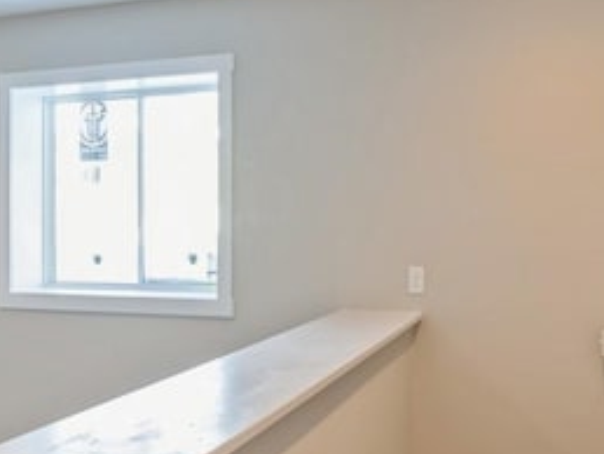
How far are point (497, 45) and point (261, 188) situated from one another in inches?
51.3

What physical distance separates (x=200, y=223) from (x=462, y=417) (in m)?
1.70

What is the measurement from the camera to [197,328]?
368 centimetres

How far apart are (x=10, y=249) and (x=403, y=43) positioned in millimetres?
2460

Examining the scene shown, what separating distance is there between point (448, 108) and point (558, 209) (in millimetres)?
669

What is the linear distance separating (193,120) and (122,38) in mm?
563

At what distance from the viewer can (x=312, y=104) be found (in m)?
3.44

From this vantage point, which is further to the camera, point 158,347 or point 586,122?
point 158,347

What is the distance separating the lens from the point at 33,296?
400 centimetres

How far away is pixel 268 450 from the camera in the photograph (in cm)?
163

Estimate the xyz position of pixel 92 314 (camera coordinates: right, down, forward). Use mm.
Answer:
(-1143, 486, 3898)

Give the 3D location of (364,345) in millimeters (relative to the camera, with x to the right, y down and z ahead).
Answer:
(214, 402, 2364)

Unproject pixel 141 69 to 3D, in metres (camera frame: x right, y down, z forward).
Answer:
(-0.84, -0.83, 3.76)

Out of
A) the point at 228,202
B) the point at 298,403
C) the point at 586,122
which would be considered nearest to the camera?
the point at 298,403

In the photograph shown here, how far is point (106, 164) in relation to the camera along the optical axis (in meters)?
4.11

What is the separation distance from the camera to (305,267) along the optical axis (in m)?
3.44

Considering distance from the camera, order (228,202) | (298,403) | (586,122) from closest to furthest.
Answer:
(298,403) < (586,122) < (228,202)

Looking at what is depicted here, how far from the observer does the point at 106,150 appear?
13.5ft

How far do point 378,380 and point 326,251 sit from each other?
0.92 meters

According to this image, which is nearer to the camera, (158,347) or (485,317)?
(485,317)

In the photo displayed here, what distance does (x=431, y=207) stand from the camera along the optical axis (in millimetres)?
3239

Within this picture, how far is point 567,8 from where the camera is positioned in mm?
3045
